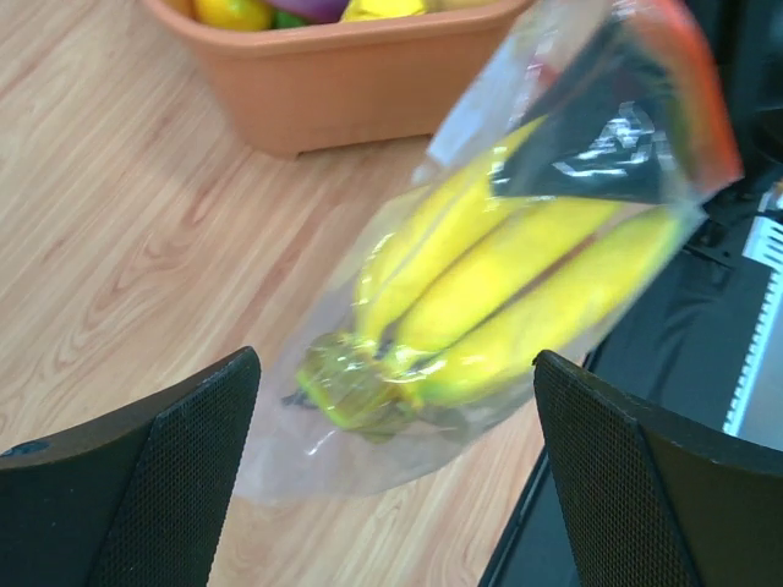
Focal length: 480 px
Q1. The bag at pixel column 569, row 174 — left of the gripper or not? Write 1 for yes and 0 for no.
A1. 0

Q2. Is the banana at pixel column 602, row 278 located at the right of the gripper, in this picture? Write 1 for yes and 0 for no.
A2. 1

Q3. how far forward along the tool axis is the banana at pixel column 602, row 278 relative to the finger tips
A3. About 7.8 centimetres.

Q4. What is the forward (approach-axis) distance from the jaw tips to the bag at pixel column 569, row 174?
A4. About 9.9 centimetres.

